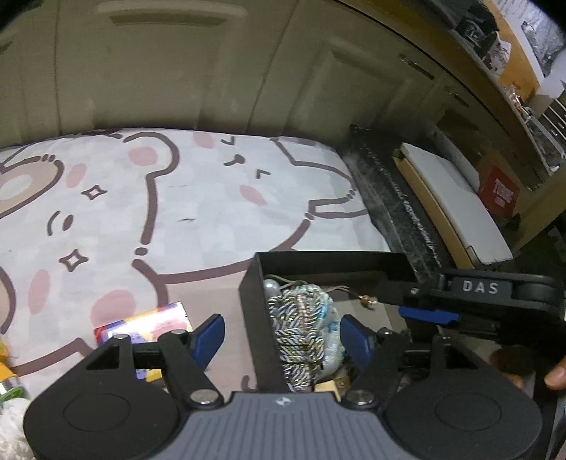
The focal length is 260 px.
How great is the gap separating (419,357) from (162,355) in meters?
0.092

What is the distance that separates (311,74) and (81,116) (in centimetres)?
39.9

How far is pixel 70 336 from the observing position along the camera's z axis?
182mm

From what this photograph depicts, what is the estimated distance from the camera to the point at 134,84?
0.295 m

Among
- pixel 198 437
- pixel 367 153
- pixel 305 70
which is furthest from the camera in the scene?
pixel 367 153

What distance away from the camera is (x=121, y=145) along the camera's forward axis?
320 millimetres

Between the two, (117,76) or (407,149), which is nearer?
(117,76)

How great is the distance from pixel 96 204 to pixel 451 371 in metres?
0.359

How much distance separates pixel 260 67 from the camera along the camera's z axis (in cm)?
34.2

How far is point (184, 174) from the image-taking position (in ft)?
1.104

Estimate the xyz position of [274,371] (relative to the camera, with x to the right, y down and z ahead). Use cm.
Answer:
(-0.6, 9.0, 19.4)

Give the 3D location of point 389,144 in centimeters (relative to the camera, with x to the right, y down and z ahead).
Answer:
(22.1, -23.2, 47.4)

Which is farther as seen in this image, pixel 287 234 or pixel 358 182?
pixel 358 182

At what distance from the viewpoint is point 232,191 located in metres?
0.350

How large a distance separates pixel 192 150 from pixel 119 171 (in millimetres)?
119

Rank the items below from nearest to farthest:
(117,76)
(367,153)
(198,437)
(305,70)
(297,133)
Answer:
1. (198,437)
2. (117,76)
3. (305,70)
4. (367,153)
5. (297,133)

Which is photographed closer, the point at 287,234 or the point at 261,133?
the point at 287,234

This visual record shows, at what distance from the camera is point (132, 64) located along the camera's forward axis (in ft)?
0.868

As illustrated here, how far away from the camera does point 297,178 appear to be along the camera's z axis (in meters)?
0.417

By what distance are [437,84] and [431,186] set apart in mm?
296

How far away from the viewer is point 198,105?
14.69 inches

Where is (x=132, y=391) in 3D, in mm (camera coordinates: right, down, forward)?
(-40, 36, 56)

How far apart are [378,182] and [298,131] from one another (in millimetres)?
189
